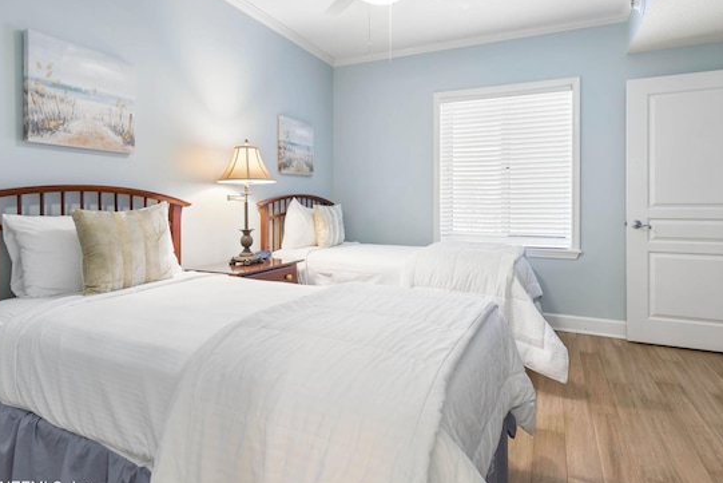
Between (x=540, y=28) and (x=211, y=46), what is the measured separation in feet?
9.26

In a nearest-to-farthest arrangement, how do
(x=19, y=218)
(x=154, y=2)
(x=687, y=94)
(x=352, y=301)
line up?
(x=352, y=301), (x=19, y=218), (x=154, y=2), (x=687, y=94)

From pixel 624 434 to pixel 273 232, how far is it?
111 inches

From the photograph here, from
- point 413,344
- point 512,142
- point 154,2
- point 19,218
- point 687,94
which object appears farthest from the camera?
point 512,142

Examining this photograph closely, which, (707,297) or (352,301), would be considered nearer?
(352,301)

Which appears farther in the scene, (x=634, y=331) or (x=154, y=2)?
(x=634, y=331)

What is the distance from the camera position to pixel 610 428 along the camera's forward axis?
210 centimetres

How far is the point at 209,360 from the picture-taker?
1083 mm

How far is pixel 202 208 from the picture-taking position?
294cm

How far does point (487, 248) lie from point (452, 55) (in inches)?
82.6

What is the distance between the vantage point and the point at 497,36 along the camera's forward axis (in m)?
3.76

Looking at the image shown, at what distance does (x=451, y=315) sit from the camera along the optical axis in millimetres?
1402

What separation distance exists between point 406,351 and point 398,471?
1.05ft

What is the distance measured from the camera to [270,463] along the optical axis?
0.89m

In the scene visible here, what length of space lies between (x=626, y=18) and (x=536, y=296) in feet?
8.23

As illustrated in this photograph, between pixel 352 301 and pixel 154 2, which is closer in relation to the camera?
pixel 352 301

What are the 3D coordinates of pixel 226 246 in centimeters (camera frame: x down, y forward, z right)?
(4, 316, -103)

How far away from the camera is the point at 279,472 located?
2.90 ft

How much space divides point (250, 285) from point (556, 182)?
2.97 meters

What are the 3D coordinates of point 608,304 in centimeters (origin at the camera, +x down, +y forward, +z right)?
(55, 355, 218)

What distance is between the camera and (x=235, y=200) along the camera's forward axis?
3204 mm

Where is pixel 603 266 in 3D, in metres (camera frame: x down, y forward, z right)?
(0.22, 3.55, 2.14)

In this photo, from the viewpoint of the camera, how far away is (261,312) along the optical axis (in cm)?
136
